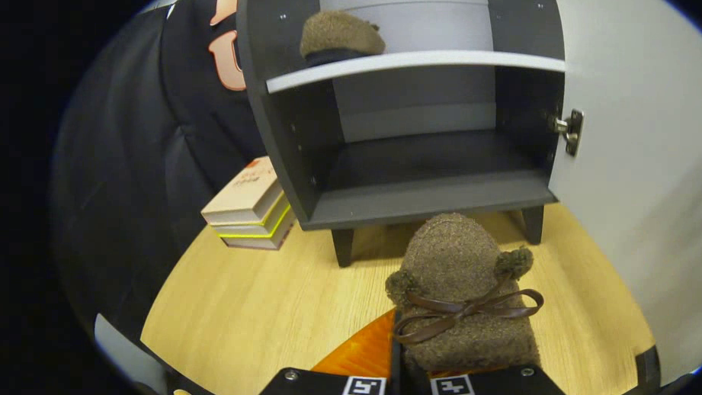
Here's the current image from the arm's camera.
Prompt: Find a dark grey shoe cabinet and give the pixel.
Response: (407,78)

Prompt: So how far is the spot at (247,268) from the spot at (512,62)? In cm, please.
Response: About 53.0 cm

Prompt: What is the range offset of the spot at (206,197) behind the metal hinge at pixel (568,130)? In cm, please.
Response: About 66.9 cm

